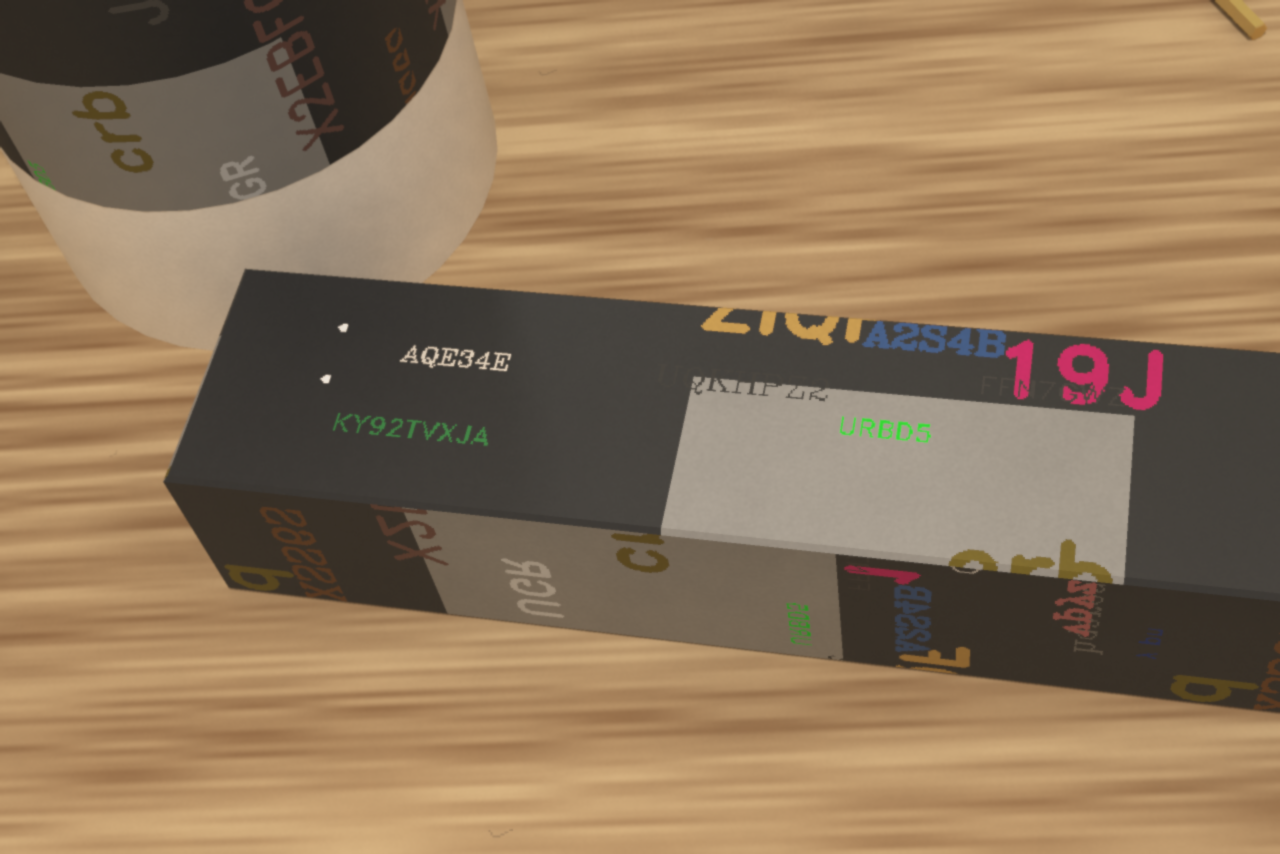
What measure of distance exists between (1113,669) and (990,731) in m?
0.021

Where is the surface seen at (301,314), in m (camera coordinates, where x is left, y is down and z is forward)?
(0.055, -0.018, 0.307)

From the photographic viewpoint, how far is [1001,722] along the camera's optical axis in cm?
29.1

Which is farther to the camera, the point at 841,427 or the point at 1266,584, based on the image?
the point at 841,427

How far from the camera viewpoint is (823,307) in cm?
33.9

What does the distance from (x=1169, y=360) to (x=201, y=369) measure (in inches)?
6.81

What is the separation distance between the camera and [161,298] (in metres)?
0.339

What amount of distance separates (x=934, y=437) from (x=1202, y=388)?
0.040m

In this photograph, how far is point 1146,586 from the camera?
26.2cm

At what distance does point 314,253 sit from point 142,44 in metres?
0.057

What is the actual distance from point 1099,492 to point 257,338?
5.28 inches

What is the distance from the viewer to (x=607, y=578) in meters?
0.291

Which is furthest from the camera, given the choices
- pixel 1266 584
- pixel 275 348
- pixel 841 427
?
pixel 275 348

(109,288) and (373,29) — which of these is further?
(109,288)

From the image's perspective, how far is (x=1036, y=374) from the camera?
283mm

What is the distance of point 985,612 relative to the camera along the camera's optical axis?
0.908ft

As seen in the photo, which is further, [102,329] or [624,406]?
[102,329]

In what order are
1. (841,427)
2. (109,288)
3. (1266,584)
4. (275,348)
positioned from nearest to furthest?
(1266,584) < (841,427) < (275,348) < (109,288)

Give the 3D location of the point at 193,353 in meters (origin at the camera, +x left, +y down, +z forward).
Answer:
(0.083, -0.014, 0.351)

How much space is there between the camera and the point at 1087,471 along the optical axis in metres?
0.273

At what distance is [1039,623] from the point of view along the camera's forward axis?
0.276 meters

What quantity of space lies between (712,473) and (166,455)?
11.2 cm

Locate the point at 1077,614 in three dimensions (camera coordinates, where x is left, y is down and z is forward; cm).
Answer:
(-6.3, 2.7, 27.2)
